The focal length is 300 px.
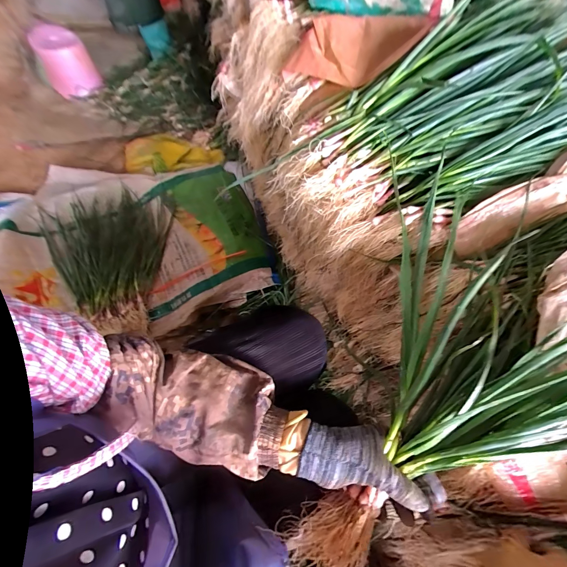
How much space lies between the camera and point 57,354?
23.8 centimetres

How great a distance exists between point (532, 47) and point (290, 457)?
679 millimetres

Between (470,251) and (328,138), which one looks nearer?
(470,251)

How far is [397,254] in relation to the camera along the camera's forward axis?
0.51 meters

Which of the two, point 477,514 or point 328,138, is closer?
point 477,514

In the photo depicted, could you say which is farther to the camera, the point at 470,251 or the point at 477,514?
the point at 470,251

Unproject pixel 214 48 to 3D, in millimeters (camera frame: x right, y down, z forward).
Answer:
(-222, -757, 964)

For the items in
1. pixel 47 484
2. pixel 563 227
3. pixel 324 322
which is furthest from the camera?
pixel 324 322

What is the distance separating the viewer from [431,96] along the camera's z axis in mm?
491

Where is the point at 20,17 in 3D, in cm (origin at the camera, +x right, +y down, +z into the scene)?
(-114.5, -115.7, 130.3)

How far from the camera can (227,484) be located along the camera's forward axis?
0.37 metres

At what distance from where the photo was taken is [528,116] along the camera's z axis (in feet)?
1.50

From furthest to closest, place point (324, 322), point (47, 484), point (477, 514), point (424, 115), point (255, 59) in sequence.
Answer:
point (324, 322)
point (255, 59)
point (424, 115)
point (477, 514)
point (47, 484)

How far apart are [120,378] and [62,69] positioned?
5.235 ft

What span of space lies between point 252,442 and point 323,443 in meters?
0.08

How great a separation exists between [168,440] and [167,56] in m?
1.70

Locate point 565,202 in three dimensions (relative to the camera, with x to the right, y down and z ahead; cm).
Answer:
(41.3, -11.8, 43.9)

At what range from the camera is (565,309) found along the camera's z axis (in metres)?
0.35

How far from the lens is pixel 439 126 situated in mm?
488

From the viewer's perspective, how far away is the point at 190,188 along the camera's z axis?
3.534 feet

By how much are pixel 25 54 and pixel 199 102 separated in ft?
2.38

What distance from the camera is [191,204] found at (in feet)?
3.45

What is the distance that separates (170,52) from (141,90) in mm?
243
